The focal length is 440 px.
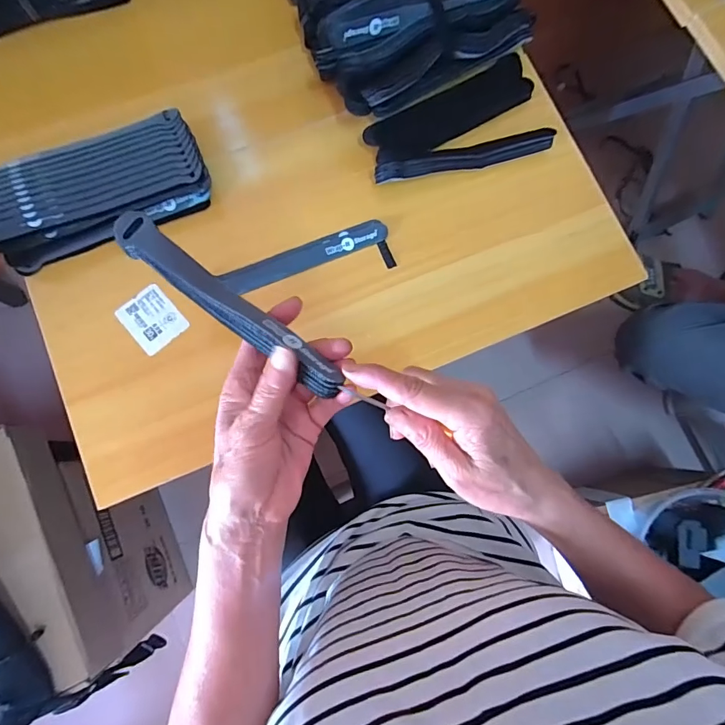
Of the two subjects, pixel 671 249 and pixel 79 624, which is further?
pixel 671 249

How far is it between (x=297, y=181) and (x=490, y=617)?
0.438 metres

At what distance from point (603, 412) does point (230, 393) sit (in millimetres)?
928

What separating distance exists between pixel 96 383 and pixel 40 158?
0.218 meters

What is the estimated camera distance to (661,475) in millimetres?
876

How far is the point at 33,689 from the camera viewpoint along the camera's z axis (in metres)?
0.464

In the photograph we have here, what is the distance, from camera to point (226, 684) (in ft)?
0.886

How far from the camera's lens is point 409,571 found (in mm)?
328

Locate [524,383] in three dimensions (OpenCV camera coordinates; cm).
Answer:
(34.2, 4.5, 92.6)

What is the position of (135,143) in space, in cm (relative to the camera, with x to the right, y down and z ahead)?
(-21.9, -21.1, 42.0)

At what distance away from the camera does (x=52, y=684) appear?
478 mm

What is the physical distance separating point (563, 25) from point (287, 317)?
47.00 inches

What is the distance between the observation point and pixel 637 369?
0.670m

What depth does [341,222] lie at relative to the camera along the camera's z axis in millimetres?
464

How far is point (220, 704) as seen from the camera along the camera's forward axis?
0.877 feet

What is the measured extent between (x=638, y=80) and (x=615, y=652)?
1.259 m

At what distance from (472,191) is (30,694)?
2.387 feet

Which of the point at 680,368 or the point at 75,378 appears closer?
the point at 75,378

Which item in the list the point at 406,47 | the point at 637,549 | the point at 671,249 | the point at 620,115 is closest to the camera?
the point at 637,549

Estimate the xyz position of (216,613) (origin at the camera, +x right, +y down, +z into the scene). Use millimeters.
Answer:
(-92, 157, 268)

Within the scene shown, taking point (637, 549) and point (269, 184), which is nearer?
point (637, 549)

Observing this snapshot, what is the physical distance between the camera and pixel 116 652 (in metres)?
0.559

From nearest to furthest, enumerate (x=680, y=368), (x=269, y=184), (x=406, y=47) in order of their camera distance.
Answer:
(x=406, y=47) < (x=269, y=184) < (x=680, y=368)
